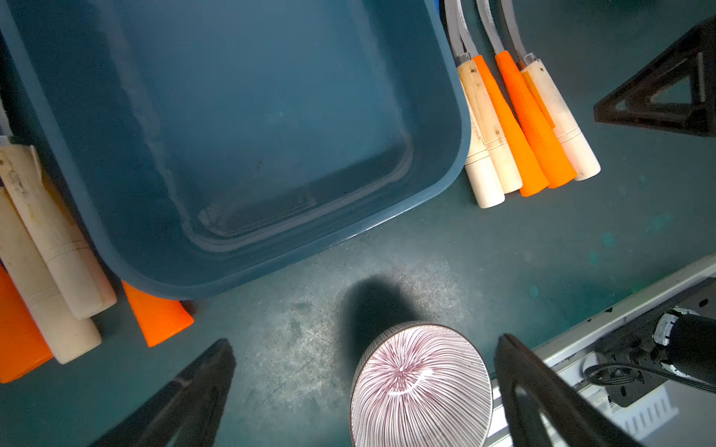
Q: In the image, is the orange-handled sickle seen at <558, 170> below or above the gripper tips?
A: In the image, the orange-handled sickle seen at <558, 170> is above the gripper tips.
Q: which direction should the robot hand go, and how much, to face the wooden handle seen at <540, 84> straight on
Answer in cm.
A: Move 18.6 cm right and 8.7 cm up to align with the wooden handle seen at <540, 84>.
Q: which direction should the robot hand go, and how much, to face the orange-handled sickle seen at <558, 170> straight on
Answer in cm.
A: Move 20.7 cm right and 1.4 cm up to align with the orange-handled sickle seen at <558, 170>.
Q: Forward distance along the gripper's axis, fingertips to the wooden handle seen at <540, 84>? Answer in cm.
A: 21.8 cm forward.
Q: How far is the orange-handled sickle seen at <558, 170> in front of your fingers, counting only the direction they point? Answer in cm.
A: Something like 18.7 cm.
